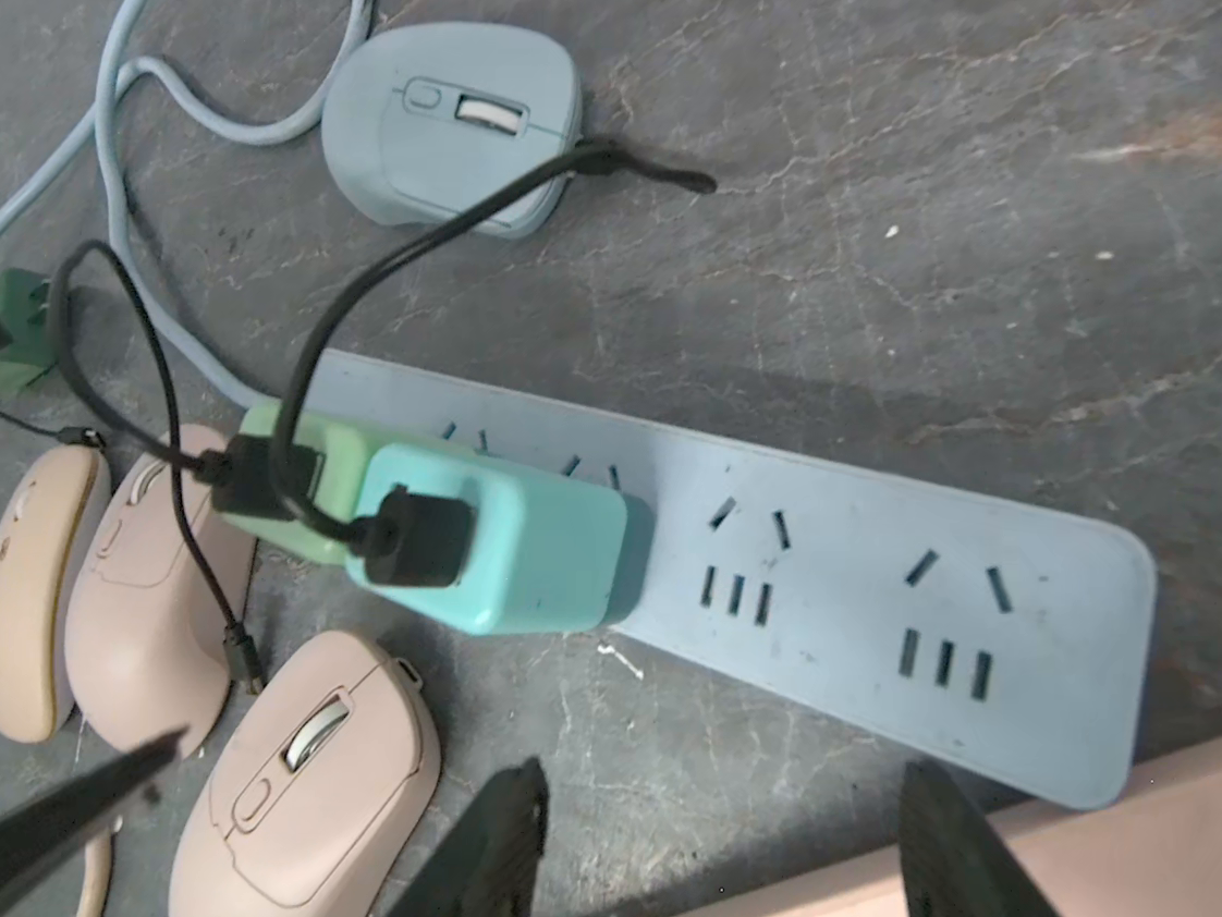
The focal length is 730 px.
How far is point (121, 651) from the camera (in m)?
0.23
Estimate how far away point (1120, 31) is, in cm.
16.4
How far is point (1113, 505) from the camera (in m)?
0.15
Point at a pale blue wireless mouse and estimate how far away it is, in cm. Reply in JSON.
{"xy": [453, 104], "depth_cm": 21.2}
